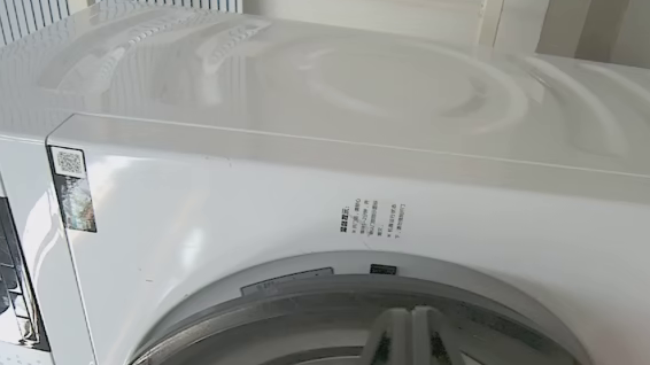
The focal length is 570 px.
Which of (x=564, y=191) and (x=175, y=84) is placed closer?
(x=564, y=191)

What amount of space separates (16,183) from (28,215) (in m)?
0.028

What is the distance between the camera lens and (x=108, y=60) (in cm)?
55.2

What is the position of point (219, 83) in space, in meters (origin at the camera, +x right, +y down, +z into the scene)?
(-0.092, -0.086, 0.522)

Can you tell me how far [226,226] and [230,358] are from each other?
0.109 meters

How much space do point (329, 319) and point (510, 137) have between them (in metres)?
0.217

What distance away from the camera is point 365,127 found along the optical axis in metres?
0.459

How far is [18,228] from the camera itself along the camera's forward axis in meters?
0.466

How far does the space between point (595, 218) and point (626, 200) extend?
0.025 m

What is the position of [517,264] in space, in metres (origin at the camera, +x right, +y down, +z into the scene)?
(0.145, 0.062, 0.413)

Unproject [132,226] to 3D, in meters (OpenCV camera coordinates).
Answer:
(-0.143, 0.034, 0.439)

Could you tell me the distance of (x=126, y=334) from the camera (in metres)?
0.491

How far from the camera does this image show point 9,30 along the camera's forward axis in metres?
1.285

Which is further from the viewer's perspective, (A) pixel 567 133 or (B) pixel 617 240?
(A) pixel 567 133

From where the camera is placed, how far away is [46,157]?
428 mm

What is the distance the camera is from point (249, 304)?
0.399 metres

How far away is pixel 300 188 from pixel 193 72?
0.197 meters

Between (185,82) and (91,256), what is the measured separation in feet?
0.554

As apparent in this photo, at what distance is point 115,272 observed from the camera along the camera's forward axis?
0.463 meters

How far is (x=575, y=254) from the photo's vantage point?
404mm
